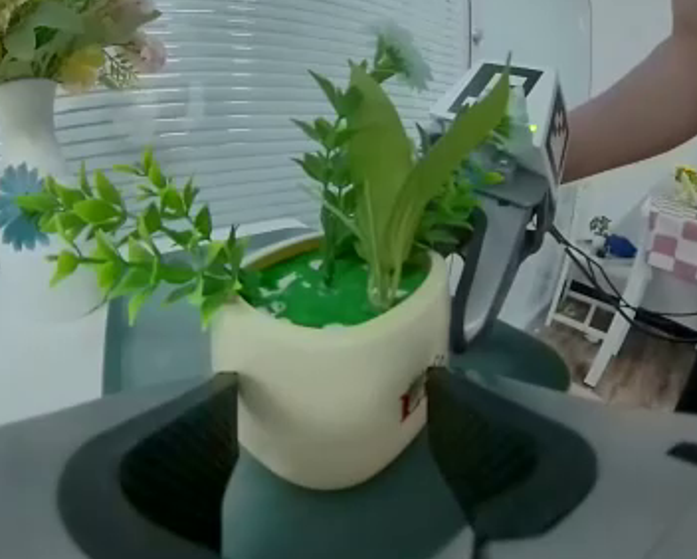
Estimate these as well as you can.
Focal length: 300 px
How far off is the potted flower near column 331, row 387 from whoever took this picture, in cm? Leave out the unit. 8.1
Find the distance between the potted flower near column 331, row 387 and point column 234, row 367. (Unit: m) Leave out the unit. 0.032
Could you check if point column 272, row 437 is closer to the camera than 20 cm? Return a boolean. True
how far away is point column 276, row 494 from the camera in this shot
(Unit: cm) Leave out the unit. 11.0
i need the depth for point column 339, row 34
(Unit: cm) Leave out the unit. 40.4
